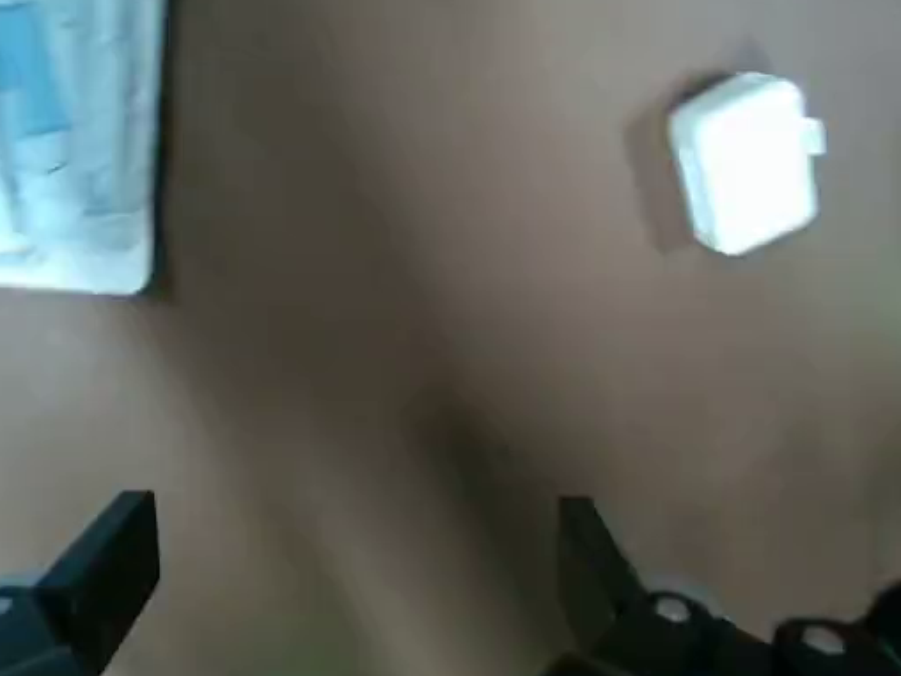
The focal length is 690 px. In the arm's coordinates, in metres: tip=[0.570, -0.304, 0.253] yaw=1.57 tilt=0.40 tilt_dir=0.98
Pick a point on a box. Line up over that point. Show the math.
Box: at (745, 165)
Spot straight below the gripper: (239, 229)
Offset right in the picture ≈ 0.317 m
Offset up in the picture ≈ 0.021 m
Picture right, in the arm's axes = (cos(yaw), sin(yaw)) = (cos(1.57), sin(1.57)) = (0.001, 1.000)
Picture up, in the arm's axes = (-sin(yaw), cos(yaw)) = (-1.000, 0.001)
Move = offset right × picture right + offset up × picture up = 0.317 × (0.001, 1.000) + 0.021 × (-1.000, 0.001) = (-0.021, 0.317) m
Target = tip + move = (0.570, -0.304) + (-0.021, 0.317) = (0.549, 0.013) m
Distance to move = √((-0.021)² + 0.317²) = 0.318 m
Already lined up (within 0.02 m)? 0.318 ≥ 0.02, so no
